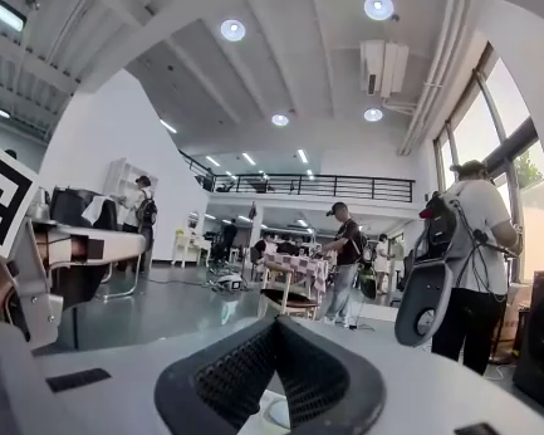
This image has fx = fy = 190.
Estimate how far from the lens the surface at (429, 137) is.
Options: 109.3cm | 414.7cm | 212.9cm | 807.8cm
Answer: 414.7cm
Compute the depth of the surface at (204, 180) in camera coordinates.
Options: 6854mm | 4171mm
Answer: 6854mm
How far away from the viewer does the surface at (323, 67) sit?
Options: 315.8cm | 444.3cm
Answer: 444.3cm
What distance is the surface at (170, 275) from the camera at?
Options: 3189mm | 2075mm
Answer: 3189mm
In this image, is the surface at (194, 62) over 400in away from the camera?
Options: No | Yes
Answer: No
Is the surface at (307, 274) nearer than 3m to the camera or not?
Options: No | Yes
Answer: Yes
